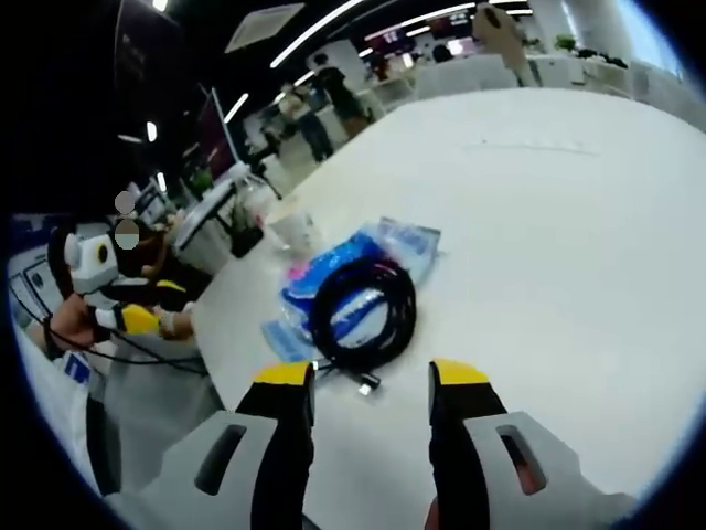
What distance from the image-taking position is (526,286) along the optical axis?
167mm

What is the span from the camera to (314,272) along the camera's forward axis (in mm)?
280

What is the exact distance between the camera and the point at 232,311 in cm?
35.8

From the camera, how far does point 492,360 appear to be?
0.473ft

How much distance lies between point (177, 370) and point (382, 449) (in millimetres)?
357

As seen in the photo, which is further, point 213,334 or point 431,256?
point 213,334

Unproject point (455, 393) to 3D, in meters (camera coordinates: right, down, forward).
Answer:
(0.035, 0.050, 0.073)

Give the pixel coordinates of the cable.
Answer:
[362,315]

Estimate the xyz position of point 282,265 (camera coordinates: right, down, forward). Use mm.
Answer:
(-134, 10, 377)

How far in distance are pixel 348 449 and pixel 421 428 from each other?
0.062 meters

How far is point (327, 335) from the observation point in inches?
8.08

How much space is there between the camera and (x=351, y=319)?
0.222m

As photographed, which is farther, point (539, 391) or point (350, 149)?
point (350, 149)

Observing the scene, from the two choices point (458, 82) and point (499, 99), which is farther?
point (458, 82)

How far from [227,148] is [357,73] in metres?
3.846

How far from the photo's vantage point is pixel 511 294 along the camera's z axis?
0.562 feet

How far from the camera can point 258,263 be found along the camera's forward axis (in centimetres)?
43.0

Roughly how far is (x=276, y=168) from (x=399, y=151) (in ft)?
5.441
